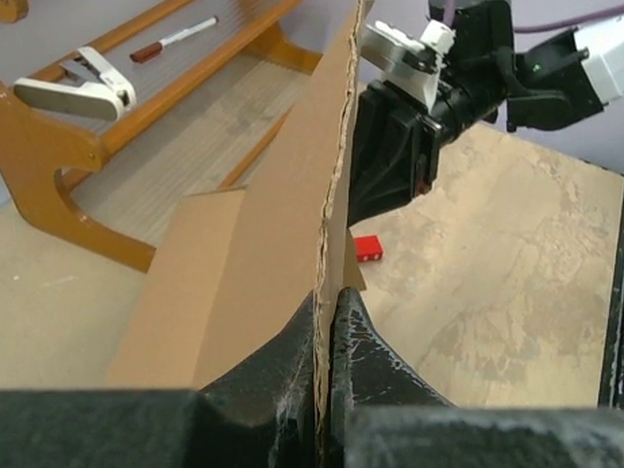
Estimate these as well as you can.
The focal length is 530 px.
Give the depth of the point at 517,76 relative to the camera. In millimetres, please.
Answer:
432 mm
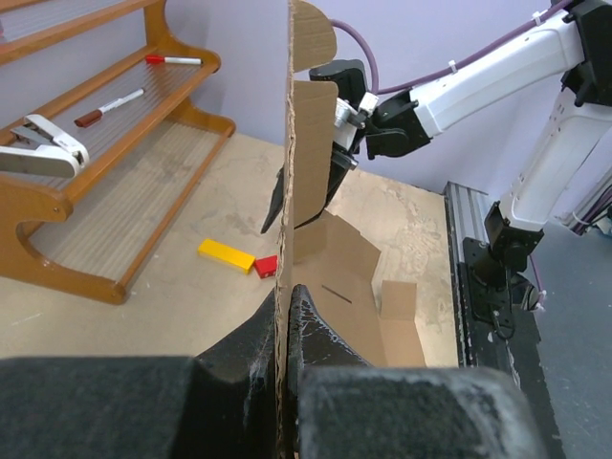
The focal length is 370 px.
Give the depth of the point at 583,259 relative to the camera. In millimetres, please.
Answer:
778 mm
